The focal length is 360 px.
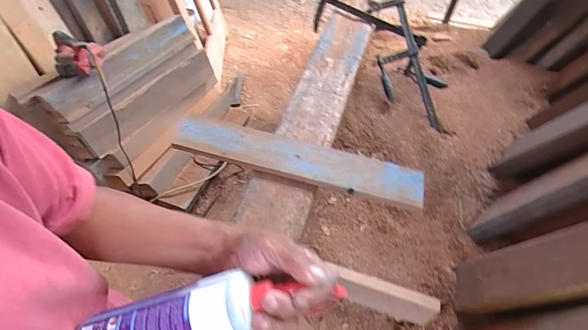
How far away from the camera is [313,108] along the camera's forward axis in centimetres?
119.5

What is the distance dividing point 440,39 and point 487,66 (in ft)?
1.747

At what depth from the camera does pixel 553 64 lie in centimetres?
134.2

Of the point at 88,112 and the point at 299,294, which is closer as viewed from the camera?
the point at 299,294

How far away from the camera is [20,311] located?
0.264 meters

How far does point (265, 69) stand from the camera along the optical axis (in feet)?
7.782

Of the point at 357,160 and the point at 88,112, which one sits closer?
the point at 357,160

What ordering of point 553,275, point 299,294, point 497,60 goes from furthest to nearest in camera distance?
point 497,60, point 553,275, point 299,294

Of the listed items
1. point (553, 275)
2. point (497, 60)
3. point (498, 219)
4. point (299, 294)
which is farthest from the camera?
point (497, 60)

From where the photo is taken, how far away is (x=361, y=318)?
101.2cm

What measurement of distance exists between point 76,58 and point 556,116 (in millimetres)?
1579

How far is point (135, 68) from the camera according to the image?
1480mm

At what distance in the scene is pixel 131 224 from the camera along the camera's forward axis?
1.378 feet

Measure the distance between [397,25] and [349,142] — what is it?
0.607m

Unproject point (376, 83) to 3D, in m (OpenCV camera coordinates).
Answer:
(0.347, -0.346, 1.508)

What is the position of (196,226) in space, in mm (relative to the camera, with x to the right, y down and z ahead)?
(-112, 70, 415)

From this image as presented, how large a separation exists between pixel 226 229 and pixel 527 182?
95.1 centimetres

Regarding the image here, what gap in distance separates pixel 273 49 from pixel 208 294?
2.389 metres

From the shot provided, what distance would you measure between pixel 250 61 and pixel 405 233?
1.723m

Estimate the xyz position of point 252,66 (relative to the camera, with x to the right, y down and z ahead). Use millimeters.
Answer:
(-275, -661, 2394)

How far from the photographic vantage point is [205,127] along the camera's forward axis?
106.2 cm

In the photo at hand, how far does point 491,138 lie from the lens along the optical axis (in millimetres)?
1234

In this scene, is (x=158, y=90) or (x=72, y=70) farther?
(x=158, y=90)
